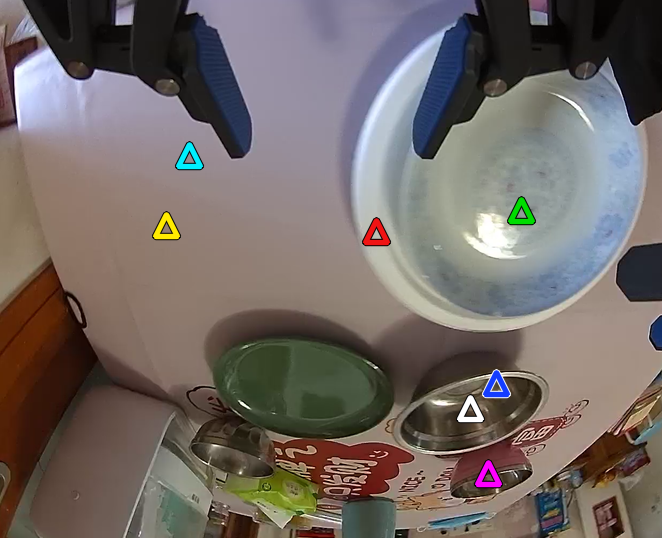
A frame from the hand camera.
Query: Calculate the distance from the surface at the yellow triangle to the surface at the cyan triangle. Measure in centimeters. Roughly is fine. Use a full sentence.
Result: The real-world distance between the surface at the yellow triangle and the surface at the cyan triangle is approximately 6 cm.
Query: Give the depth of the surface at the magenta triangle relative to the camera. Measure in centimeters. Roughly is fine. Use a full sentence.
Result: From where the picture was taken, the surface at the magenta triangle is about 33 cm away.
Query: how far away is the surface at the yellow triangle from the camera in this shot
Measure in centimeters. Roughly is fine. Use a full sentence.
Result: The depth at the surface at the yellow triangle is 23 cm.
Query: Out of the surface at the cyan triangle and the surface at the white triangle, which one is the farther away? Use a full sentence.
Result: Of the surface at the cyan triangle and the surface at the white triangle, the more remote from the camera is the surface at the white triangle.
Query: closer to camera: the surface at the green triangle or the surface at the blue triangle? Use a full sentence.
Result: Depth-wise, of the surface at the green triangle and the surface at the blue triangle, the nearer is the surface at the green triangle.
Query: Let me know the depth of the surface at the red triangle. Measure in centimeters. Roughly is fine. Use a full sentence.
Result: The range from the camera to the surface at the red triangle is 20 cm.
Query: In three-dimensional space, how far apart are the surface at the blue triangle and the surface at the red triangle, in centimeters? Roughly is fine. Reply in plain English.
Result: Straight-line distance, the surface at the blue triangle to the surface at the red triangle: 23 cm.
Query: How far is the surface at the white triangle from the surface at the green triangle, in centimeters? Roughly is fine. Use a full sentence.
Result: As the crow flies, the surface at the white triangle to the surface at the green triangle is 23 cm.
